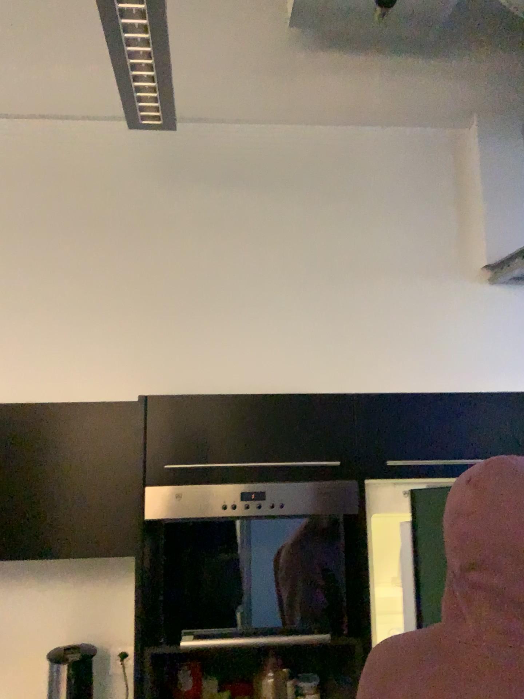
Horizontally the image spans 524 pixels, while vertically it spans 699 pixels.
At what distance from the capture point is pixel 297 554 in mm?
1995

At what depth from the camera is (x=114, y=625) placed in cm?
199

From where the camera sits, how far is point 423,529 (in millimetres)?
1098

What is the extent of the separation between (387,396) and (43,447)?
1008 mm

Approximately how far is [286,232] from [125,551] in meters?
1.27

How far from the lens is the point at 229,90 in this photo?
7.57 ft

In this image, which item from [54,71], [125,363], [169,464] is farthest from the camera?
[54,71]

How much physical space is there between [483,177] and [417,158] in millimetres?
265

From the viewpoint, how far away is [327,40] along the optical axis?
7.34 ft

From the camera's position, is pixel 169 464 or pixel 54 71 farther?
pixel 54 71

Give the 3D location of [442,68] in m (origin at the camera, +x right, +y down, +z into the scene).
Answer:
(0.74, -1.12, 2.39)

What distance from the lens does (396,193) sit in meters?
2.31

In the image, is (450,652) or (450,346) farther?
(450,346)

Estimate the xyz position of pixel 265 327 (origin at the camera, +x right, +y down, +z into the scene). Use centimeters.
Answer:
(1, -5, 218)

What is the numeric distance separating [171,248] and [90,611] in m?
1.30

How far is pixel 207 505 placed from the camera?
149 cm

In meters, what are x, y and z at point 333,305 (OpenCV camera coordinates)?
(0.27, -0.14, 2.22)

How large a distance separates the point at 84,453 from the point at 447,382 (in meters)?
1.33

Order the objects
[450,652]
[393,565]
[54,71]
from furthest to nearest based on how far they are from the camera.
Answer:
[54,71], [393,565], [450,652]

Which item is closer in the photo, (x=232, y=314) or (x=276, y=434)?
(x=276, y=434)

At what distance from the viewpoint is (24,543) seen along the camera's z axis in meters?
1.68

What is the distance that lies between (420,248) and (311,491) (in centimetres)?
118

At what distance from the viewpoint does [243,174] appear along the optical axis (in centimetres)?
227
